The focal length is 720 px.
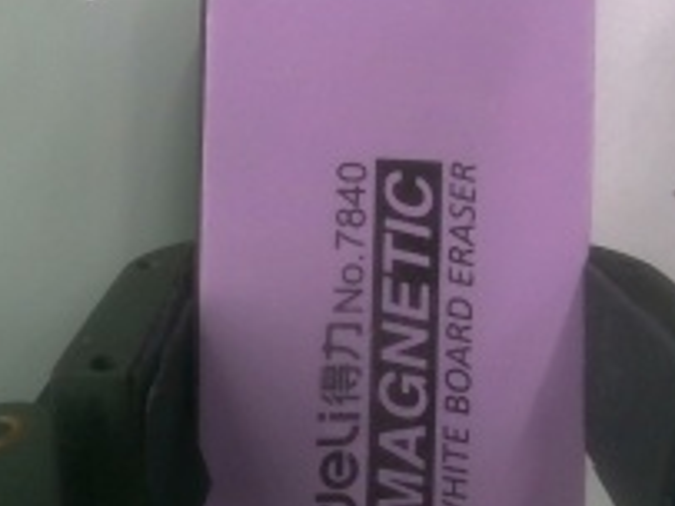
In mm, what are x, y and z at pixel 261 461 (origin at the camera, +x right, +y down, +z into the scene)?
(-8, 23, 78)

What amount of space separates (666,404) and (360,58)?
4.8 centimetres

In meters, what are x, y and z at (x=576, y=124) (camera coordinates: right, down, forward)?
(0.028, -0.015, 0.085)

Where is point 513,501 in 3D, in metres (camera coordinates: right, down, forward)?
(0.020, 0.028, 0.083)

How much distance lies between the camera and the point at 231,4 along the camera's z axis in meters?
0.08

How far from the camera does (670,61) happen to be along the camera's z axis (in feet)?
0.95

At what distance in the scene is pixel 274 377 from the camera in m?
0.08

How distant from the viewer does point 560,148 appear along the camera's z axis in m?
0.09

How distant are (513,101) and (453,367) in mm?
31

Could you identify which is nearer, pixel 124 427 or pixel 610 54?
pixel 124 427

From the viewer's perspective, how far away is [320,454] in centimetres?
7.9

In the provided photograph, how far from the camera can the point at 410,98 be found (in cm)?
8.2

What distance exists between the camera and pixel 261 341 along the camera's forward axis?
0.257ft

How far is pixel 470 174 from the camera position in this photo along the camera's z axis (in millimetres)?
83

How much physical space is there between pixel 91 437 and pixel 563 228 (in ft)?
0.18

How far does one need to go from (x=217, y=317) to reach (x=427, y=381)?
24 mm

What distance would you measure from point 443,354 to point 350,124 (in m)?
0.03

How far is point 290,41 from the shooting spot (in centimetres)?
8.0

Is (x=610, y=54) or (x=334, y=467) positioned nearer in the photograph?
(x=334, y=467)
